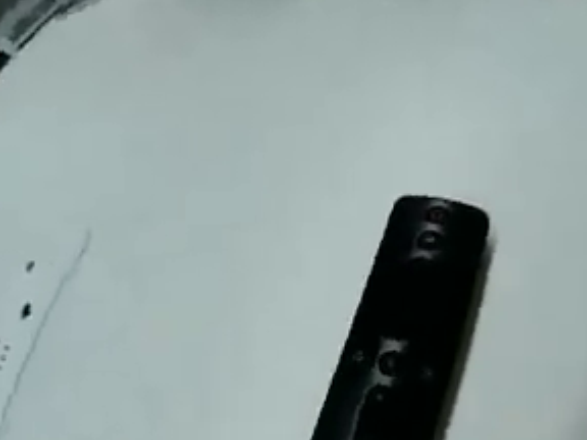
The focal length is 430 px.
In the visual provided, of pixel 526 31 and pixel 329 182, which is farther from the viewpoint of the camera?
pixel 526 31

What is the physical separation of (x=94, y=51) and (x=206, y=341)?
0.382 meters

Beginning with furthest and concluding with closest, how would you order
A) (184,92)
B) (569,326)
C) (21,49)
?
(21,49) → (184,92) → (569,326)

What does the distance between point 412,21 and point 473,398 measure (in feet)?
0.773

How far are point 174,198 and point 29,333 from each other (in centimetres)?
11.7

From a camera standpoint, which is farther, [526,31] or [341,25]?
[341,25]

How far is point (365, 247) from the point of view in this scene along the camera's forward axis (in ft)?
0.572

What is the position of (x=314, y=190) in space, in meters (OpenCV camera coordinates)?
(0.010, -0.014, 0.199)

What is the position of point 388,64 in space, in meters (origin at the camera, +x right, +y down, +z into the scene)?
(0.052, -0.094, 0.238)

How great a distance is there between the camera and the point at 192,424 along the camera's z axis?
0.507ft

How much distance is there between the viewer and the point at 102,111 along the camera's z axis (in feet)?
1.044

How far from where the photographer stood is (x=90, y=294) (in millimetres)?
213

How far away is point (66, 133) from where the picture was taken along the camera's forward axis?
32.4 centimetres

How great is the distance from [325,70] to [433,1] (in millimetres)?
107

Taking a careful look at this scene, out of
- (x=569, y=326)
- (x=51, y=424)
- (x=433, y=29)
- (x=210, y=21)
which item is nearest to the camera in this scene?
(x=569, y=326)

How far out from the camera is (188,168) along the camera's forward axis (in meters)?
0.237

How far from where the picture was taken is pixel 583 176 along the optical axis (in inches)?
6.47

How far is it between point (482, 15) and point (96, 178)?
27.2cm

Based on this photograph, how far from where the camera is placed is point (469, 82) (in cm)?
21.3

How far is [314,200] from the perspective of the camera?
0.196 meters

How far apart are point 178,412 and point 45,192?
21.5 cm

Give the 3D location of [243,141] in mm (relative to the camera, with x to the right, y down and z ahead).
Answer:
(-27, -44, 234)

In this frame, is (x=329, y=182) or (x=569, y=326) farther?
(x=329, y=182)
